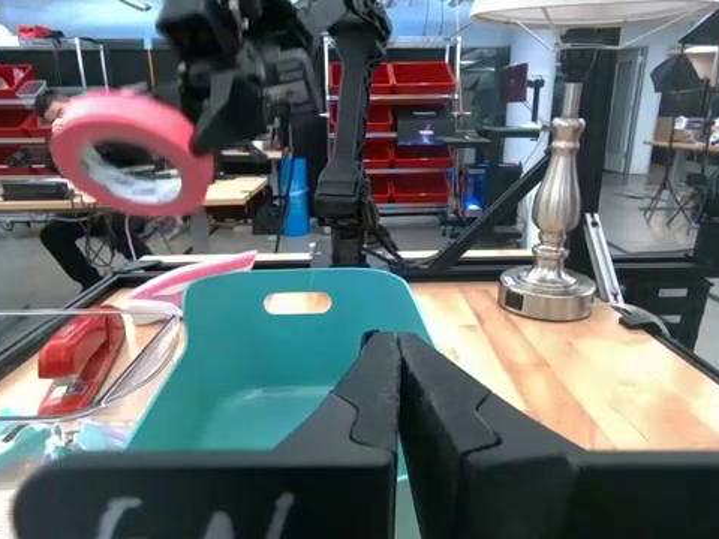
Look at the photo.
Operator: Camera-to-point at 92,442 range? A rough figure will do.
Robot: 13 in
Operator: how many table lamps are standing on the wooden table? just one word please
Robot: one
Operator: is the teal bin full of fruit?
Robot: no, there's no fruit to be seen in the teal bin.
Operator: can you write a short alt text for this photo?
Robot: a robot arm holds up a roll of pink tape near a teal bin on a wooden table in a workshop.
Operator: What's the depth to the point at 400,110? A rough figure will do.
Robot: 189 in
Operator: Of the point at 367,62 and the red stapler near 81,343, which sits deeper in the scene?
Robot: The point at 367,62
